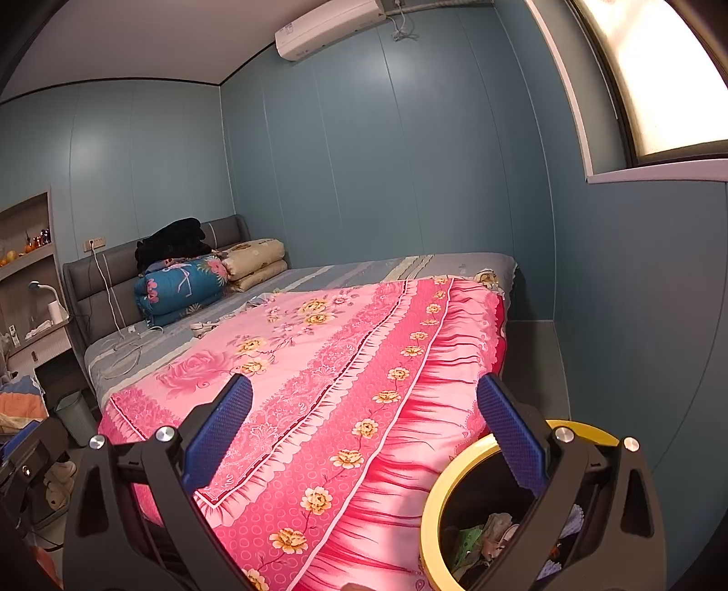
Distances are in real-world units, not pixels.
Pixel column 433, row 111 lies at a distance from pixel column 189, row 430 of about 1.9 m.
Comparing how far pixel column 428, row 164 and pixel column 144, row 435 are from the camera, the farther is pixel column 428, row 164.
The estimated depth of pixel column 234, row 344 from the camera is 1.0 m.
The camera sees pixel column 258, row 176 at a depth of 2.3 m.
